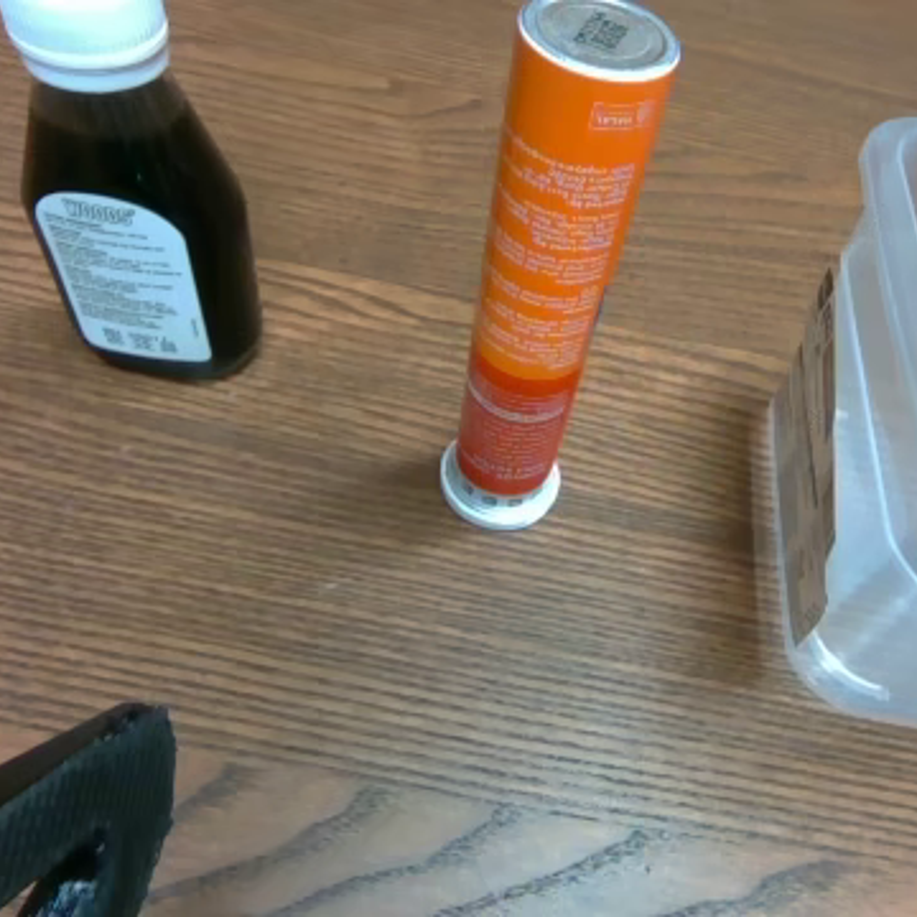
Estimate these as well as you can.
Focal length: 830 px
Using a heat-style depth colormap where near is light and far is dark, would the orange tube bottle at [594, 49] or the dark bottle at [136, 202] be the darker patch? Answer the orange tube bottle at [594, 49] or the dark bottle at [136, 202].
the dark bottle
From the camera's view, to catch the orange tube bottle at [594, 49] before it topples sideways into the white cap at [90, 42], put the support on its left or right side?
left
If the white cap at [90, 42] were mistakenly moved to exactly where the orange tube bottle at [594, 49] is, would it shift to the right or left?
right
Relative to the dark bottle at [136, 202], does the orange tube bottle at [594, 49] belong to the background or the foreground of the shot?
the foreground
